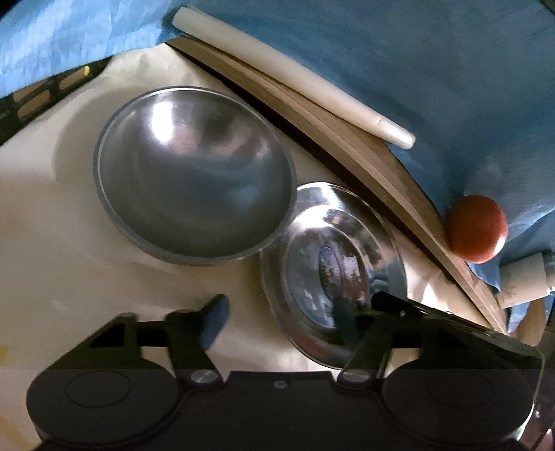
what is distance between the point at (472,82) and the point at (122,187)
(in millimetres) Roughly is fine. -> 287 millimetres
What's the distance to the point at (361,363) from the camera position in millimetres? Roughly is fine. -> 64 millimetres
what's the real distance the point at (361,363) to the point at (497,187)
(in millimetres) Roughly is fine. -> 268 millimetres
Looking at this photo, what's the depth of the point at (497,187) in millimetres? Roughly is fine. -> 201 millimetres
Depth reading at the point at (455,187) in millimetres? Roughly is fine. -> 231 millimetres
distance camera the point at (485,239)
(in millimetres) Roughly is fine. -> 194 millimetres
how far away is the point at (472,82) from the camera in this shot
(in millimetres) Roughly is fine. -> 152 millimetres
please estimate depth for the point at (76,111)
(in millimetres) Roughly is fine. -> 137 millimetres
